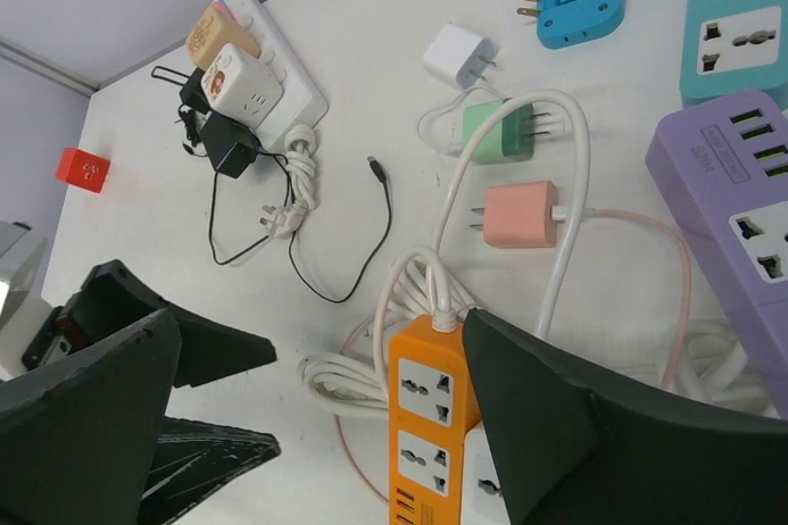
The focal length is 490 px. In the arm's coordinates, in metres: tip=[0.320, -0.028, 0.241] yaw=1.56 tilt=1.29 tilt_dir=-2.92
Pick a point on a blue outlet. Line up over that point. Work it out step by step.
Blue outlet: at (582, 7)
Where the gripper would land: (545, 368)
Offset right in the picture: about 0.064 m
Offset up in the picture: about 0.247 m
Picture right, in the arm's axes = (cos(yaw), sin(yaw)) = (cos(1.56), sin(1.56)) = (0.011, 1.000)
Picture up, in the arm's axes = (-sin(yaw), cos(yaw)) = (-1.000, 0.011)
Move = offset right * picture right + offset up * picture up = 0.064 * (0.011, 1.000) + 0.247 * (-1.000, 0.011) = (-0.246, 0.067) m
Goal = tip + move = (0.320, -0.028) + (-0.246, 0.067) = (0.074, 0.039) m
Distance to move = sqrt((-0.246)^2 + 0.067^2) = 0.255 m
Lined up to begin with (within 0.02 m)? 0.255 >= 0.02, so no
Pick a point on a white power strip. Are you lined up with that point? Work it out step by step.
White power strip: at (300, 108)
Where the gripper would land: (545, 368)
Offset right in the picture: about -0.194 m
Offset up in the picture: about 0.271 m
Picture right, in the arm's axes = (cos(yaw), sin(yaw)) = (cos(1.56), sin(1.56)) = (0.011, 1.000)
Picture up, in the arm's axes = (-sin(yaw), cos(yaw)) = (-1.000, 0.011)
Move = offset right * picture right + offset up * picture up = -0.194 * (0.011, 1.000) + 0.271 * (-1.000, 0.011) = (-0.273, -0.191) m
Goal = tip + move = (0.320, -0.028) + (-0.273, -0.191) = (0.047, -0.219) m
Distance to move = sqrt((-0.273)^2 + (-0.191)^2) = 0.333 m
Lined up (within 0.02 m)? 0.333 >= 0.02, so no
